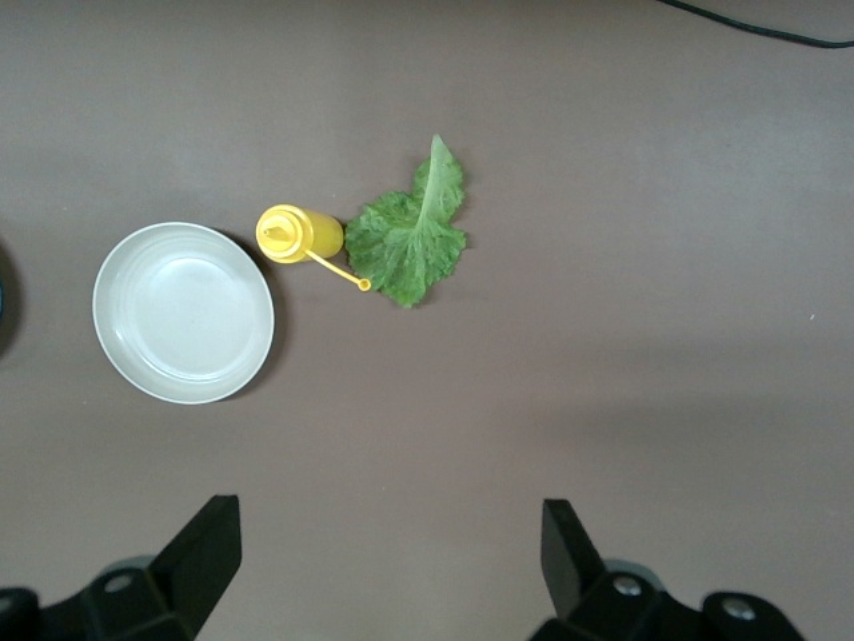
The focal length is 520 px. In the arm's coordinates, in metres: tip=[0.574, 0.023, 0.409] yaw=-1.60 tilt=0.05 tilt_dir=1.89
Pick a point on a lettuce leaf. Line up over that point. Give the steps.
Lettuce leaf: pixel (404, 246)
Going straight down, the gripper lands at: (433, 327)
Gap right in the picture ≈ -0.028 m
Gap up in the picture ≈ 0.089 m
Picture right, in the arm's axes = (cos(yaw), sin(yaw)) = (cos(-1.60), sin(-1.60)) = (-0.029, -1.000)
Picture up, in the arm's axes = (-sin(yaw), cos(yaw)) = (1.000, -0.029)
Move = gap right × picture right + gap up × picture up = -0.028 × (-0.029, -1.000) + 0.089 × (1.000, -0.029) = (0.090, 0.025) m
Goal = tip + move = (0.574, 0.023) + (0.090, 0.025) = (0.664, 0.048) m
Distance to move = √(0.090² + 0.025²) = 0.093 m
Lined up before moving (within 0.02 m)? 0.093 ≥ 0.02, so no
